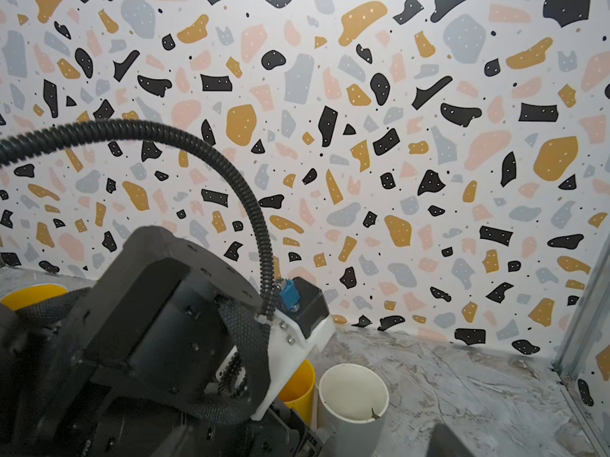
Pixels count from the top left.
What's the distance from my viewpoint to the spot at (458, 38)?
51.1 cm
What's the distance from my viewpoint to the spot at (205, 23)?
56.7 cm
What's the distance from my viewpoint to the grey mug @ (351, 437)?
36.6 cm
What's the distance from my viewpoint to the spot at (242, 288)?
18.4 cm
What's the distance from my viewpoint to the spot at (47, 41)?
61.7 cm
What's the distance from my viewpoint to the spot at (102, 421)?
15.7 cm
